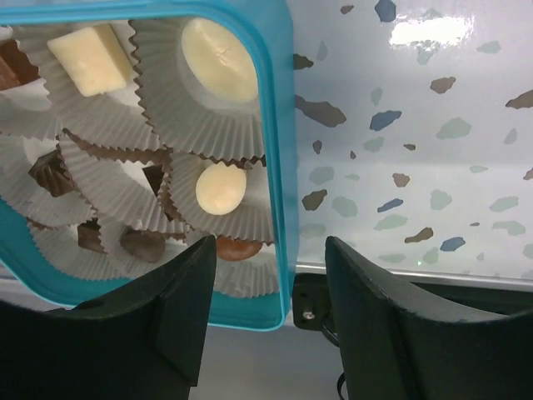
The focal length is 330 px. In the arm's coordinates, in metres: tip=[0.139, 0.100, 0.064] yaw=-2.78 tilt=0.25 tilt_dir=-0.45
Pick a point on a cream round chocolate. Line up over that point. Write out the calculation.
Cream round chocolate: pixel (217, 57)
Spot straight below the gripper: (271, 236)
Offset right in the image ≈ -0.030 m
Offset up in the image ≈ 0.069 m
Image right, in the arm's axes = (cos(yaw), sin(yaw)) = (cos(-2.78), sin(-2.78)) = (-0.935, -0.354)
Image up, in the arm's axes = (-sin(yaw), cos(yaw)) = (0.354, -0.935)
Move = offset right * image right + offset up * image up = -0.030 * (-0.935, -0.354) + 0.069 * (0.354, -0.935) = (0.052, -0.054) m
New position = tip + move = (0.139, 0.100) + (0.052, -0.054) = (0.191, 0.046) m
Length of the move = sqrt(0.052^2 + (-0.054)^2) = 0.075 m
Lined up already (within 0.02 m)? 0.075 >= 0.02, so no
